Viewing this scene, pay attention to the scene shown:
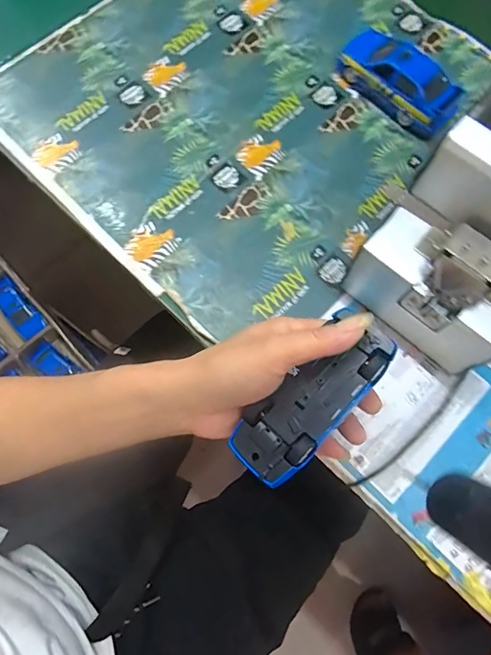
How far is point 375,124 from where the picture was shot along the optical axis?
0.45 m

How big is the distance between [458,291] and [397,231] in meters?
0.06

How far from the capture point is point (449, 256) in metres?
0.30

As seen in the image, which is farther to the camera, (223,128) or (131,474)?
(131,474)

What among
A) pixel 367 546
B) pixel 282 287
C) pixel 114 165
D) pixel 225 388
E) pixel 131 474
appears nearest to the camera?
pixel 225 388

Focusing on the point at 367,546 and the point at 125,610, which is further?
the point at 367,546

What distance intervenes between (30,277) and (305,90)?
3.278ft

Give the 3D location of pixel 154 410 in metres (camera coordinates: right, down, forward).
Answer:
(-0.062, 0.056, 0.294)

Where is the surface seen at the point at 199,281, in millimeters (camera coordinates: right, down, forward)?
(-42, -42, 395)

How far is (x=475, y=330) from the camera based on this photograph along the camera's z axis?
0.30 metres

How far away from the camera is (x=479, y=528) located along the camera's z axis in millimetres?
198

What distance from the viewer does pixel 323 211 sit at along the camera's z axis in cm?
42.0

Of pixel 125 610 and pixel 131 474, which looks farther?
pixel 131 474

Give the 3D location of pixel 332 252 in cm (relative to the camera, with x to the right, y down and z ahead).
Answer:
(8.1, -7.1, 40.7)

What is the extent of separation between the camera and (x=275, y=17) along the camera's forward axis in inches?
19.33

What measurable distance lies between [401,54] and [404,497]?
0.42 meters

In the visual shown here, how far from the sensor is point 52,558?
16.52 inches

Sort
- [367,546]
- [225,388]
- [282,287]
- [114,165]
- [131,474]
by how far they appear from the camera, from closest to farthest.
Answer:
[225,388]
[282,287]
[114,165]
[131,474]
[367,546]

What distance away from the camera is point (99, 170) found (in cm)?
43.1

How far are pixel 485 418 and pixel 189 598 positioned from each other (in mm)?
332

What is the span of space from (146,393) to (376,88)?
376 mm

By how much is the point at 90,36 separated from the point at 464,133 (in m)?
0.42

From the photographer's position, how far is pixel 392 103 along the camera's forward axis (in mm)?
441
